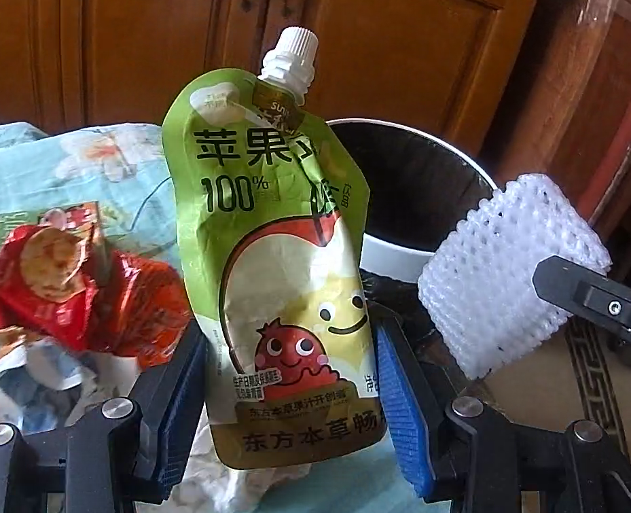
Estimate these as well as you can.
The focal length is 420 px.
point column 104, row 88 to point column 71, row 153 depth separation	44.1 cm.
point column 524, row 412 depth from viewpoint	82.0 cm.
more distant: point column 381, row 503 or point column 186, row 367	Point column 381, row 503.
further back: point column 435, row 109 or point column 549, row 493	Point column 435, row 109.
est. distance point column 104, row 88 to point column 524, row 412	116.7 cm.
